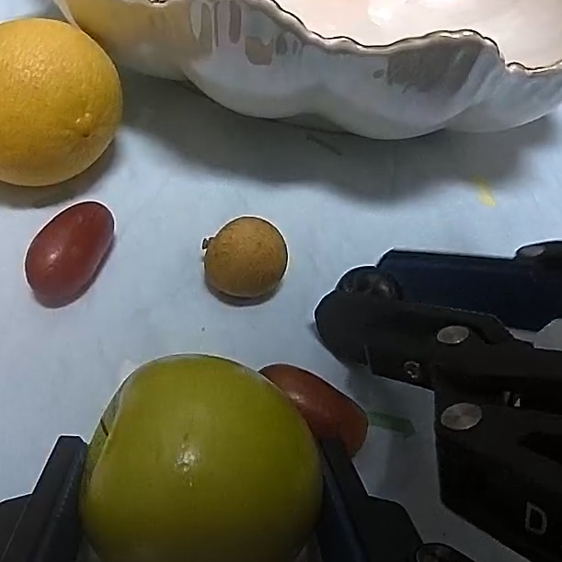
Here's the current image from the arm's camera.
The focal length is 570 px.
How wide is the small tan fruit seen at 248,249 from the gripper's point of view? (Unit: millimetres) about 23mm
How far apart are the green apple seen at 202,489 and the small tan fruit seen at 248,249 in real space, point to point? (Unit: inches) about 3.1in
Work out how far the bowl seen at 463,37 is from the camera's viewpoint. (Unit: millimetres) about 124mm
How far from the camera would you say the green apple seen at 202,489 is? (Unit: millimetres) about 85mm
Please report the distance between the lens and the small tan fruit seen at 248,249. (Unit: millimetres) about 150mm
